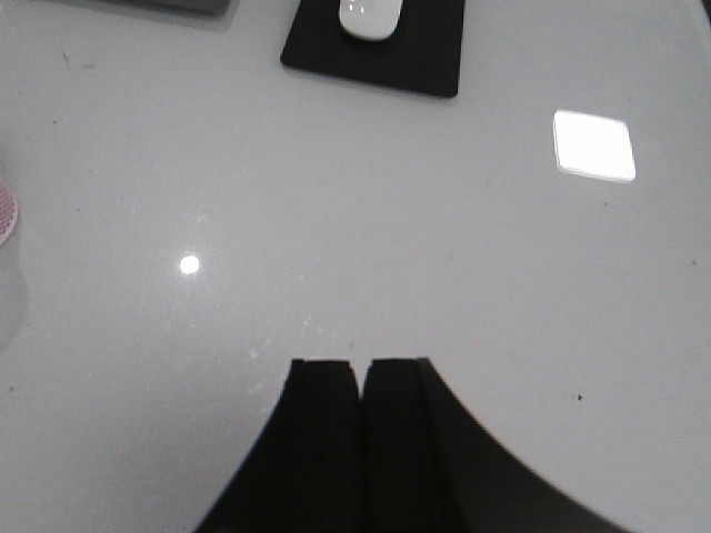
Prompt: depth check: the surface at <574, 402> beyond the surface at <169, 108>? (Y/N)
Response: N

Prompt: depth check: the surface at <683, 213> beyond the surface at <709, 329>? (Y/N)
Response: Y

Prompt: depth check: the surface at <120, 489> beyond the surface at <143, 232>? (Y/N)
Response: N

